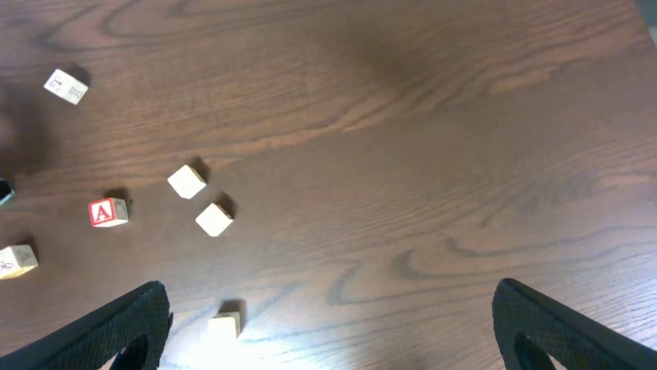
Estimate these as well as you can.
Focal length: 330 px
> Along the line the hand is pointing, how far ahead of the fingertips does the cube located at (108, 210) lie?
0.291 metres.
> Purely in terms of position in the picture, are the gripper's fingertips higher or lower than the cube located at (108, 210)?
Lower.
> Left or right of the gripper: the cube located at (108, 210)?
Left.
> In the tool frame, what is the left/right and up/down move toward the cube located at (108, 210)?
0.275 metres left, 0.132 metres down.
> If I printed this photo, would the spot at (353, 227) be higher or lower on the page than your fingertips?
Higher.
